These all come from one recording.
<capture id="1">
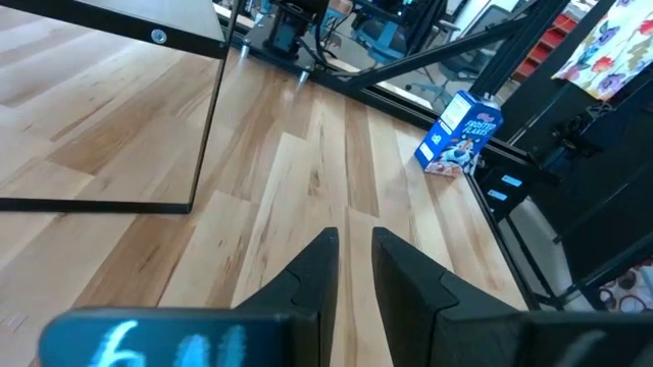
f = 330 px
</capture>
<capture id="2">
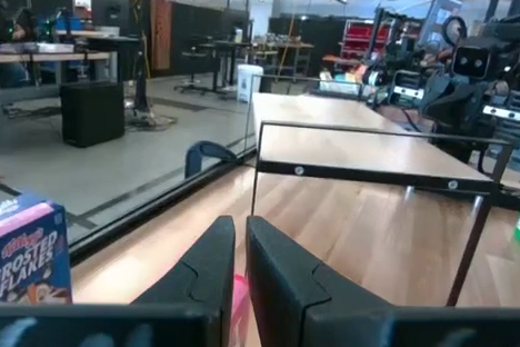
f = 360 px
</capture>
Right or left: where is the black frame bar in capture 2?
right
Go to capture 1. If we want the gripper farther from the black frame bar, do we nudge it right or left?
right
